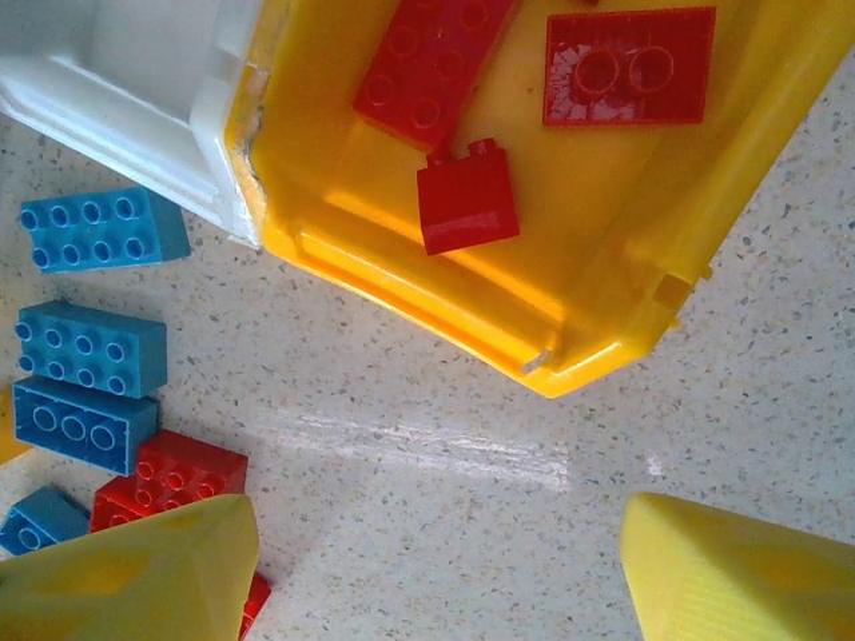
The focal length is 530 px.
### From which side should air be blown at the red brick near (175, 473) to move it toward the photo's middle, left or right?
Left.

### If a pan meant to centre the red brick near (175, 473) went the right way but far too far, which edge of the view would the red brick near (175, 473) drift toward, right or left?
Right.

